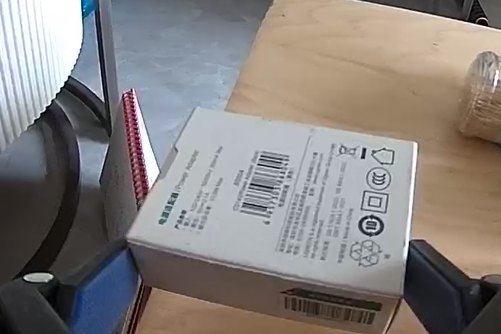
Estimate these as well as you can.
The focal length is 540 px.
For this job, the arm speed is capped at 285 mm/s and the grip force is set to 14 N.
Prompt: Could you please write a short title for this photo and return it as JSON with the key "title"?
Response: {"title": "Gripper Holding a White Box Above a Wooden Table"}

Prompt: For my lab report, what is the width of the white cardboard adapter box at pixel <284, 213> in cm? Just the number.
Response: 7.2

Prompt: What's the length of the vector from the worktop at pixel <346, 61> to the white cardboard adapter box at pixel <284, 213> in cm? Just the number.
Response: 21.6

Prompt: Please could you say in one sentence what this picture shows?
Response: The picture shows a white printed box held between two gripper fingers over a light wooden surface.

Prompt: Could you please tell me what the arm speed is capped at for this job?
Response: 285 mm/s

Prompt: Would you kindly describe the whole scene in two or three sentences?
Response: A gripper with dark blue and black fingers holds a white box printed with text, barcodes and symbols. Behind it is a light wooden surface with a tan, rounded item at the right edge. On the left are a white ribbed object, a red spiral binding and a grey floor.

